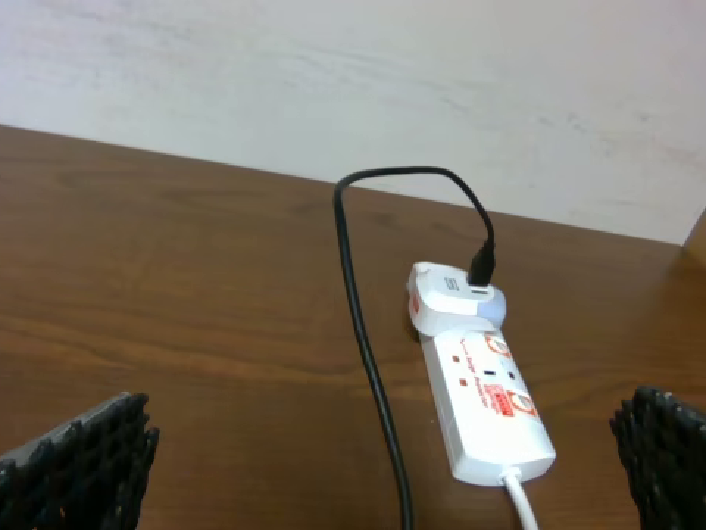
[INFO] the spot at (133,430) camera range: 3 inches
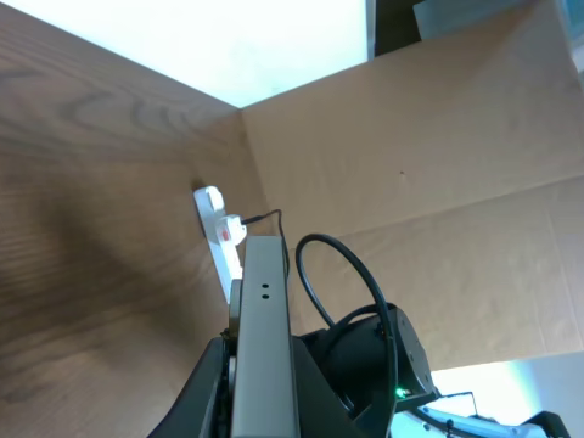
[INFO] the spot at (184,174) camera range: 26 inches
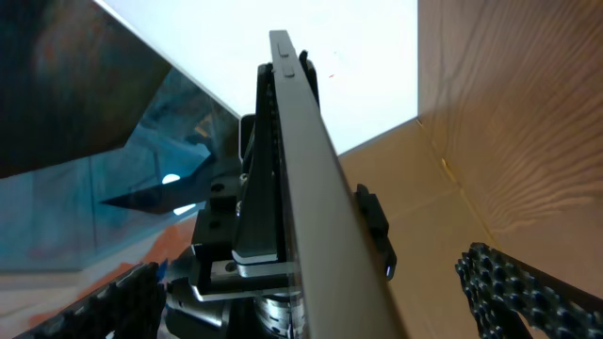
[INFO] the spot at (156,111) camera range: 22 inches
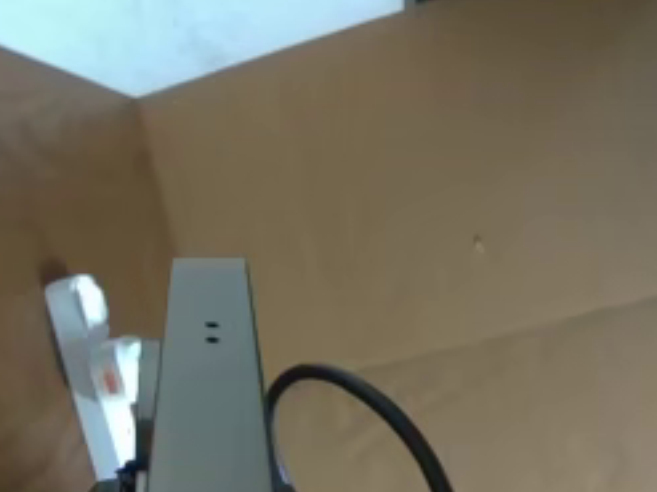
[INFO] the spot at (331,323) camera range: 43 inches
